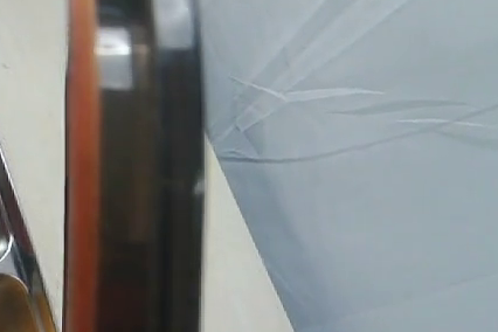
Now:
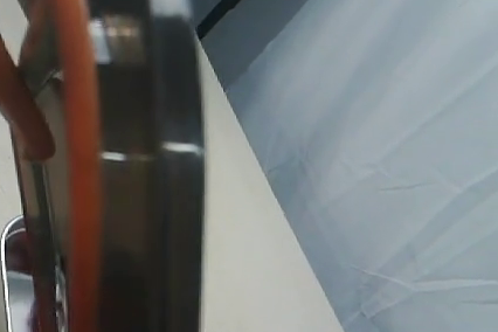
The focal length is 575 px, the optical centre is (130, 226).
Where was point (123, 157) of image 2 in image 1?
moved
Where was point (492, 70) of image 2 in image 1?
out of view
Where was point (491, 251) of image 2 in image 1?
[364, 57]
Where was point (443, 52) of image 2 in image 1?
out of view
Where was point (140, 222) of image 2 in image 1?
moved
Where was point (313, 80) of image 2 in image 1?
out of view
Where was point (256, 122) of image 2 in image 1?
out of view
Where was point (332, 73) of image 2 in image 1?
out of view
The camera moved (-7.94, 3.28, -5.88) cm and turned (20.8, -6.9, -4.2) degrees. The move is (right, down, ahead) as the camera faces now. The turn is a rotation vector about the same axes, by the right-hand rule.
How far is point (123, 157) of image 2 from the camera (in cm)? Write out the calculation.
Match in image 1: it moved, so can't triangulate
Estimated depth ≈ 5.7 cm
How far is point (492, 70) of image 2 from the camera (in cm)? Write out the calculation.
Match in image 1: out of view, so can't triangulate
Estimated depth ≈ 62.3 cm
